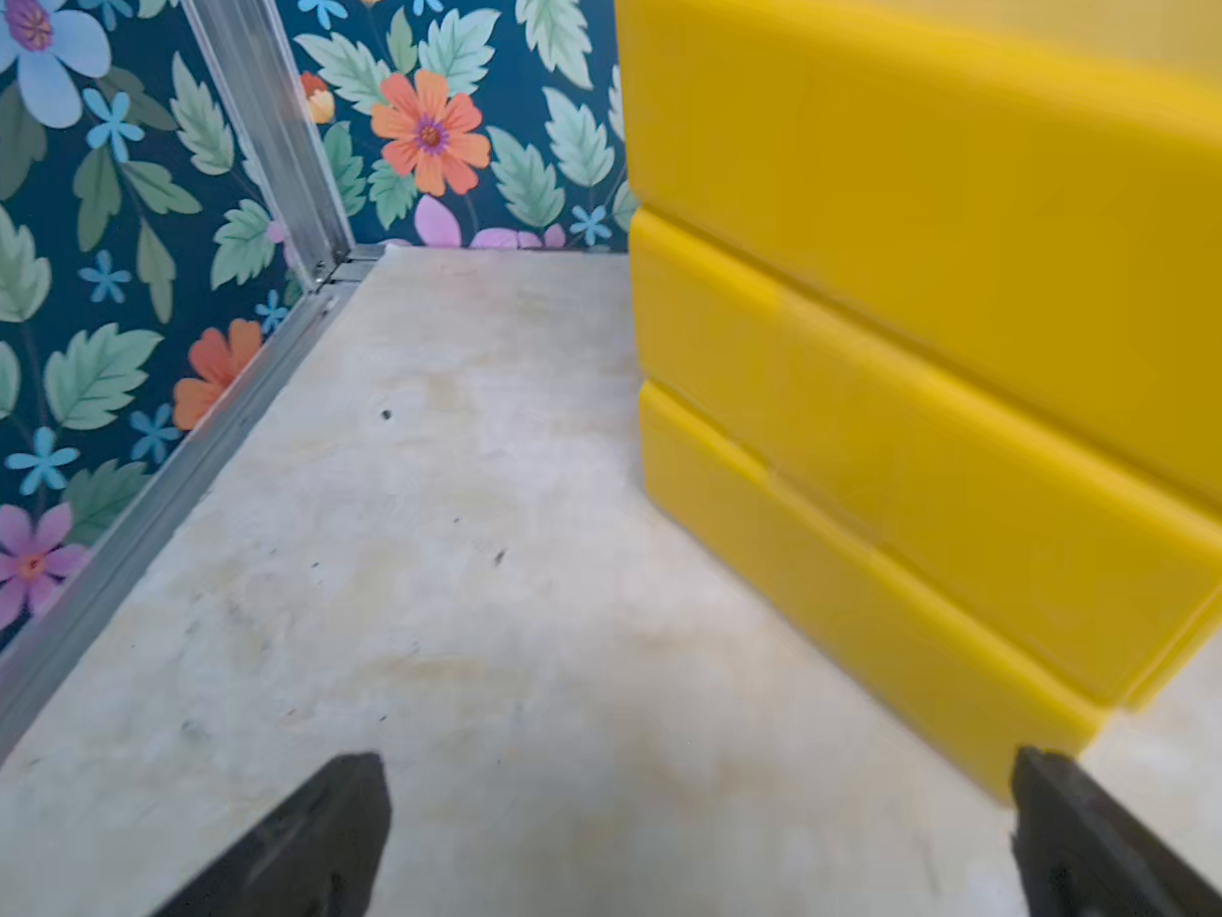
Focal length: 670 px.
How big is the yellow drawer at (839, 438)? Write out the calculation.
Actual size ≈ 20.4 cm
Endpoints: (637, 331), (1192, 625)
Size in the image = √((1192 - 637)² + (625 - 331)²) = 628 px
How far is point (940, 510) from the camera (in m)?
0.203
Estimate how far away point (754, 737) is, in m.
0.264
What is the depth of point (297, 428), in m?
0.383
